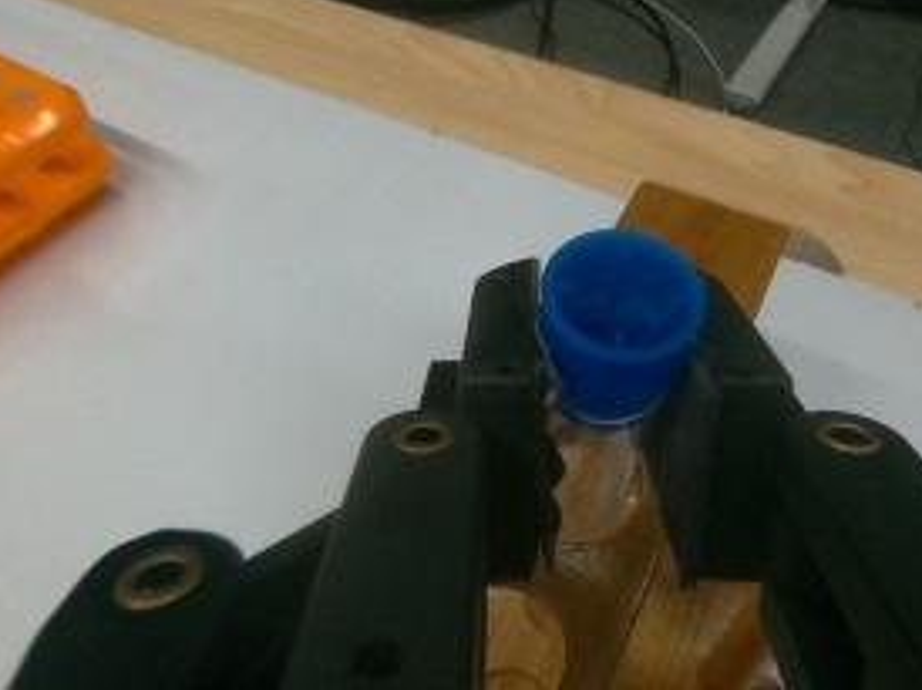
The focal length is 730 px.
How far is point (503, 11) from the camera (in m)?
1.577
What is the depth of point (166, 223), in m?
0.286
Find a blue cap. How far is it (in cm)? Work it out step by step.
Location: (624, 291)
Edge pixels: (622, 230), (622, 422)
Size in pixels = 422 − 230 = 192 px
Actual size ≈ 2.3 cm
Distance = focal length × actual size / size in pixels = 730 × 2.3 / 192 = 8.7 cm
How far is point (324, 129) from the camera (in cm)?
32.1
